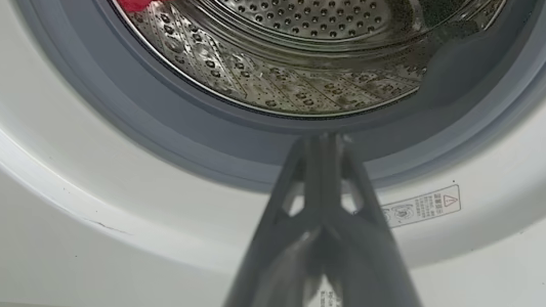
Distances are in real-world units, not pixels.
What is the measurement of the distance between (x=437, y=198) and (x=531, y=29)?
0.14 metres

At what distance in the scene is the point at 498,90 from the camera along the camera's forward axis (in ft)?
0.99

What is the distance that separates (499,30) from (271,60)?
0.43 meters

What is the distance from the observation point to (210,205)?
402 mm

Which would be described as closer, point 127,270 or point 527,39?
point 527,39

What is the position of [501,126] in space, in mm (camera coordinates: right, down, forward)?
(150, -17, 318)

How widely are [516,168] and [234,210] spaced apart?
21.2 centimetres

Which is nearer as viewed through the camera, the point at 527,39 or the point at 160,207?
the point at 527,39

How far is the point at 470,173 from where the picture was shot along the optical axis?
0.35 metres

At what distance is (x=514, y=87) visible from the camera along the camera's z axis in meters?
0.30

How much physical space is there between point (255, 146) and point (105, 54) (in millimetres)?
122

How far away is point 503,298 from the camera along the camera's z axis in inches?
15.57

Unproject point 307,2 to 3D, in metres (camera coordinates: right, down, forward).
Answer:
(0.048, -0.213, 0.697)

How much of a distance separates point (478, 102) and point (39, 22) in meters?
0.28

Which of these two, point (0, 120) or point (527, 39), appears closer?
point (527, 39)

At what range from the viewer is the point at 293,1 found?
2.294 feet

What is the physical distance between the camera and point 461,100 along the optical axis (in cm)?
33.0

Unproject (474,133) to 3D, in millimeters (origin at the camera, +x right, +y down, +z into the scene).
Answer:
(135, -13, 326)

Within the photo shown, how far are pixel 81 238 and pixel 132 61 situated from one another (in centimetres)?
14.5

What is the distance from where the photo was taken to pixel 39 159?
389 mm

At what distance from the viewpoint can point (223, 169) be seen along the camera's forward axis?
374mm
